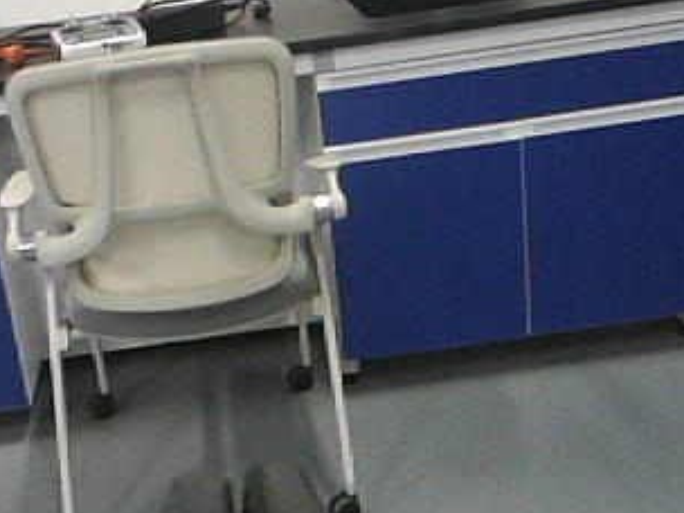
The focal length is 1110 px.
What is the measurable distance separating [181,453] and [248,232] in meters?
0.610

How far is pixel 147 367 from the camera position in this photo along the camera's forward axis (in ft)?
8.286

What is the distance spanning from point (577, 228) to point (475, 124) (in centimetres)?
30.9

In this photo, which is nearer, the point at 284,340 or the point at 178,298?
the point at 178,298

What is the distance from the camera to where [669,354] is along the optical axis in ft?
7.785

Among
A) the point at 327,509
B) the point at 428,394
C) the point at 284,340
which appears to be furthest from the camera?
the point at 284,340

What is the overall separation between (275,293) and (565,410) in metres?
0.678

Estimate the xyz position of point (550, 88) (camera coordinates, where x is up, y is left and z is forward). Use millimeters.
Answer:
(319, -392, 2172)

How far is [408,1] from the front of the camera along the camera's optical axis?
237.5cm

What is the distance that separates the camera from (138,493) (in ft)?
6.676

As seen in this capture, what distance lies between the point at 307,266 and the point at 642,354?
85.2 centimetres

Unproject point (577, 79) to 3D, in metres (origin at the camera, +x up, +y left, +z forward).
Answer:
(0.335, -0.442, 2.175)

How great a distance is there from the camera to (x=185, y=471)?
2.091 meters

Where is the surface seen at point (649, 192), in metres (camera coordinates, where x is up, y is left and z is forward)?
(0.126, -0.603, 2.280)

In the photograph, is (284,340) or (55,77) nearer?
(55,77)

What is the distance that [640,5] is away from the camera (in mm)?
2148

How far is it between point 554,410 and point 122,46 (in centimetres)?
107.6

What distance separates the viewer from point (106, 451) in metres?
2.192

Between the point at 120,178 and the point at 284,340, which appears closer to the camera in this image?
the point at 120,178

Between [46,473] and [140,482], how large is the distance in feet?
0.665

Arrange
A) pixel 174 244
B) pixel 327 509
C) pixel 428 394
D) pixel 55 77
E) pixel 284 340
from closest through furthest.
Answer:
1. pixel 55 77
2. pixel 174 244
3. pixel 327 509
4. pixel 428 394
5. pixel 284 340

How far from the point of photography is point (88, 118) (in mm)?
1598

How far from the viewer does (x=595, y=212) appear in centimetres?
227.8
